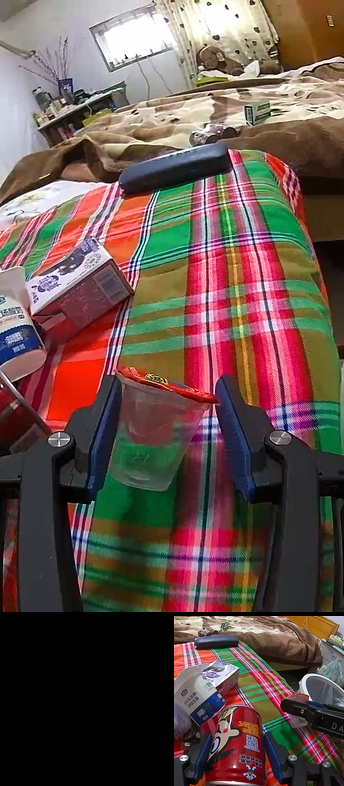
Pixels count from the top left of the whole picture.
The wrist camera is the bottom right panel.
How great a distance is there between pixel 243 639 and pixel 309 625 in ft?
3.83

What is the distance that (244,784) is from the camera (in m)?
0.07

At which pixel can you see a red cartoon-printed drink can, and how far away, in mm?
(238, 748), 87 mm

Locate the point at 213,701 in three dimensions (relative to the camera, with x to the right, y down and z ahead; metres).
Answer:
(-0.051, 0.000, 0.132)

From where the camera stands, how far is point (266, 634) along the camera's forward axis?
28.25 inches

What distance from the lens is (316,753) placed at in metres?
0.17

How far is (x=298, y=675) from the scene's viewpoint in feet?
3.76

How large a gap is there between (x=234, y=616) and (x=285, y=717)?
160.6cm

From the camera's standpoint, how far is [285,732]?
0.18 m

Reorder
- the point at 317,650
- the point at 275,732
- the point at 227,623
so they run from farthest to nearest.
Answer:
the point at 317,650 > the point at 227,623 > the point at 275,732

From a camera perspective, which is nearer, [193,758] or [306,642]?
[193,758]

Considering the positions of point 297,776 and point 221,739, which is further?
point 221,739

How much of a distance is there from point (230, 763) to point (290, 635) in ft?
3.65

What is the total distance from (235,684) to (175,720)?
13.6cm

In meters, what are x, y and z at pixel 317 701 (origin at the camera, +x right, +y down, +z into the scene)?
(0.216, 0.002, 0.408)

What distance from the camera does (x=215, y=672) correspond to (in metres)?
0.19

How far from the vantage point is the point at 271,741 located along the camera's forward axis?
10.0cm

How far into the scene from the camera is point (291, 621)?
1404 millimetres
